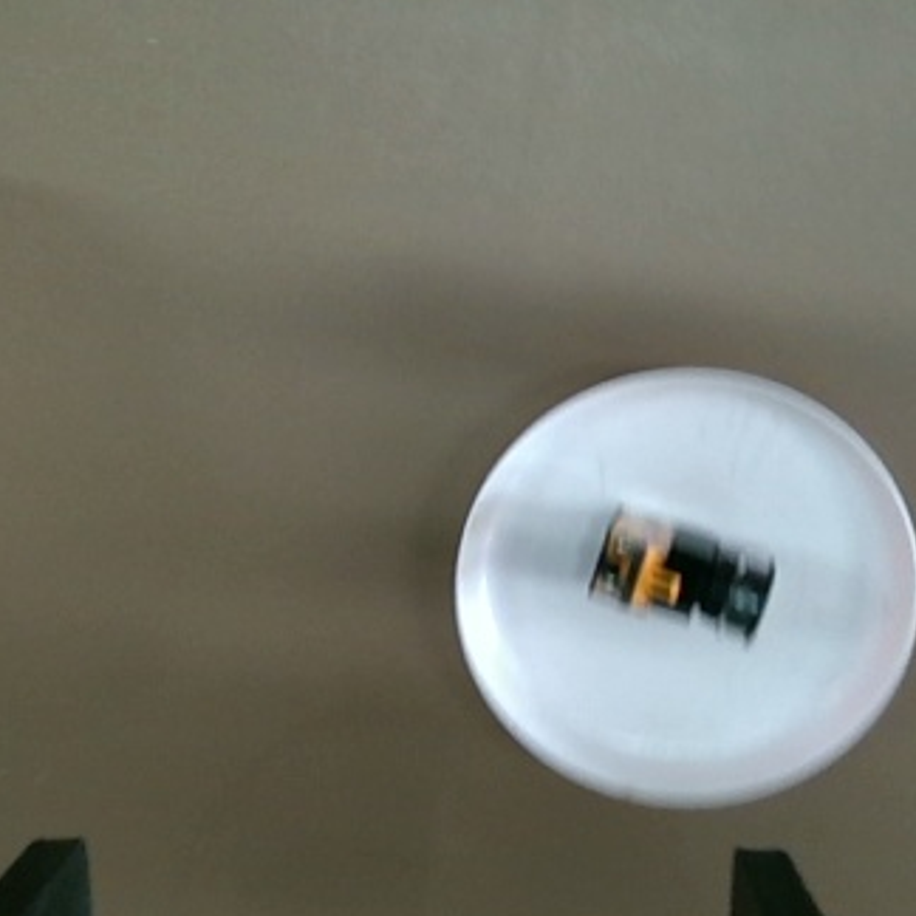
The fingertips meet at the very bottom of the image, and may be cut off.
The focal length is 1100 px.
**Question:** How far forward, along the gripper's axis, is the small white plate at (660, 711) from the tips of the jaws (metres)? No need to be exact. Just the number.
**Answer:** 0.30

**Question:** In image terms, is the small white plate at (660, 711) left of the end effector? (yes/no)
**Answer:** No.

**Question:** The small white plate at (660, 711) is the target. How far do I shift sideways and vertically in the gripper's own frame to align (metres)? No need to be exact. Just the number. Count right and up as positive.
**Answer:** (0.09, -0.08)

